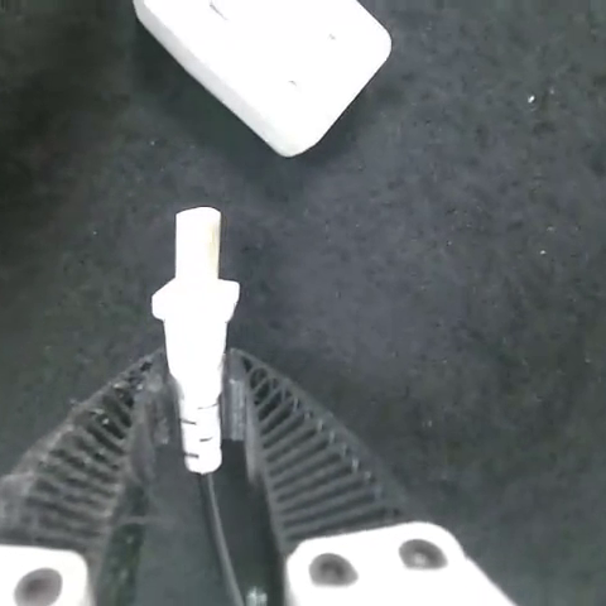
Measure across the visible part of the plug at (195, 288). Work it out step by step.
Real size ≈ 4.4 cm
Endpoints: (181, 421), (205, 207)
Size in pixels = √((205 - 181)² + (421 - 207)²) = 215 px
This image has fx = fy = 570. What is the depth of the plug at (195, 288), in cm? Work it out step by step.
Depth = focal length × real size / size in pixels = 570 × 4.4 / 215 = 11.7 cm
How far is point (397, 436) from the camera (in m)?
0.143
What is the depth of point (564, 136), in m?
0.138
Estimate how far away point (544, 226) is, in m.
0.141
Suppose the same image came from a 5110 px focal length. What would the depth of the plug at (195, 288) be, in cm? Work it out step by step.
Depth = focal length × real size / size in pixels = 5110 × 4.4 / 215 = 104.6 cm
